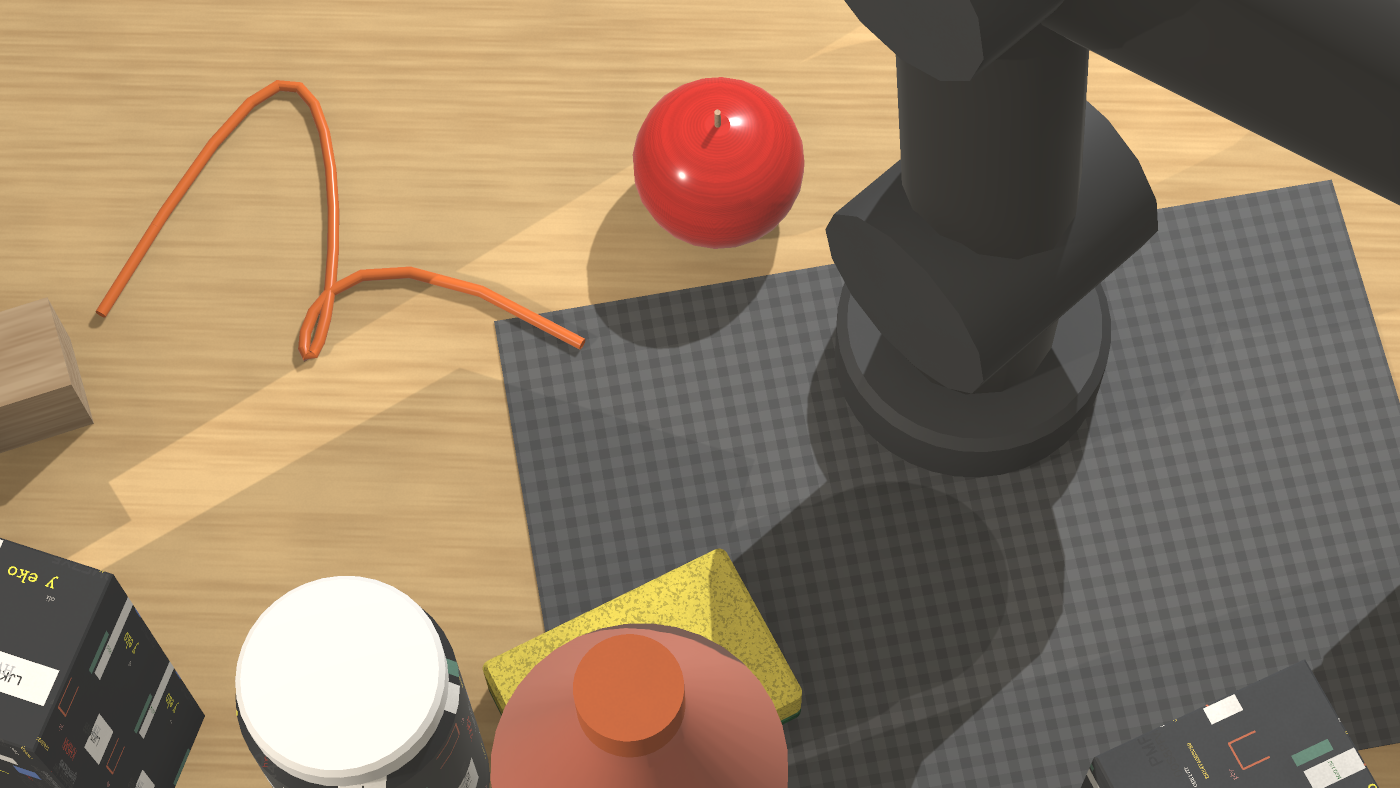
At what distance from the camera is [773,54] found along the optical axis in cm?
116.4

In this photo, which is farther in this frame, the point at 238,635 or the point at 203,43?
the point at 203,43

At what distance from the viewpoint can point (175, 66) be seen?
1167mm

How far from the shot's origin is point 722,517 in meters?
1.081

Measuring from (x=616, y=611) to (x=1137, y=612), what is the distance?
0.670 ft

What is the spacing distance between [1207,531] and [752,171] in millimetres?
229

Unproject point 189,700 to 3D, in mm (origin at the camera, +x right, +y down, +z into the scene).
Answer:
(-193, 116, 1026)

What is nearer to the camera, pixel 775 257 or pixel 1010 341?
pixel 1010 341

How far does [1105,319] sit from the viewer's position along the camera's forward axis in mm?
1075

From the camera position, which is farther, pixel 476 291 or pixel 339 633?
pixel 476 291

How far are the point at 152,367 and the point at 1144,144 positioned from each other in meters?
0.423

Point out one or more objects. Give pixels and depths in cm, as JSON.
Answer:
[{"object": "jar", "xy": [356, 693], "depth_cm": 90.5}]

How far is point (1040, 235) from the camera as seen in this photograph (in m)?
0.952

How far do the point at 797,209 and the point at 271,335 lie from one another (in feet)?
0.734

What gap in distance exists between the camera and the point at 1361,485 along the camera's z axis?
108.2 cm

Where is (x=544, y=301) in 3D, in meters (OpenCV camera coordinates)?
(-0.064, -0.038, 1.120)

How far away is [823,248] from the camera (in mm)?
1128

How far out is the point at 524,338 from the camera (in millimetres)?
1113
